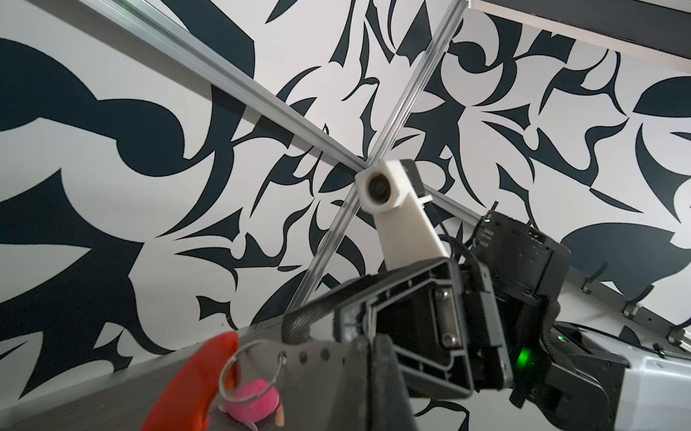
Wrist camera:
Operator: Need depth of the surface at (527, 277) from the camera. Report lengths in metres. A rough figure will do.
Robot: Its depth is about 0.22 metres.
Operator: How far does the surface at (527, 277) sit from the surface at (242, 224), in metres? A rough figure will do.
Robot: Estimated: 0.47 metres.
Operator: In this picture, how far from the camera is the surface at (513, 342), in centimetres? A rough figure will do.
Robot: Approximately 24 centimetres.
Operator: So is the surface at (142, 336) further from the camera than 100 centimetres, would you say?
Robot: Nope
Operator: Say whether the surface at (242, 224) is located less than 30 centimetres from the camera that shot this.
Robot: Nope
